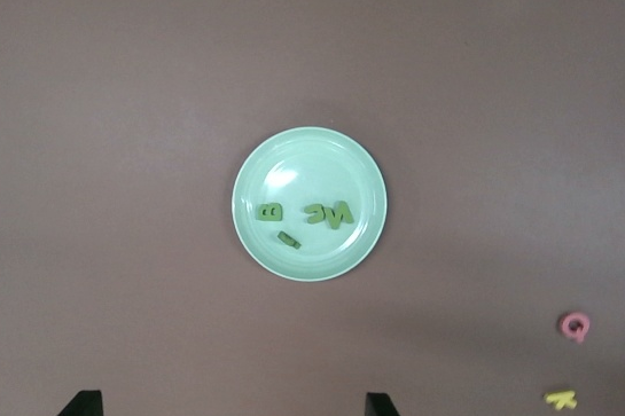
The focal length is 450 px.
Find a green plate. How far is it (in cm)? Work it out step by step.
Position in the image: (312, 167)
Edge pixels: (254, 259), (364, 149)
Apparent size = √((364 - 254)² + (259 - 149)²) = 156 px
Physical size ≈ 20.0 cm
Distance from the camera = focal length · physical size / apparent size = 450 · 20.0 / 156 = 57.7 cm
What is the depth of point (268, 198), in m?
0.603
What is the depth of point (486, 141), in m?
0.561
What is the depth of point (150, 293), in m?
0.647
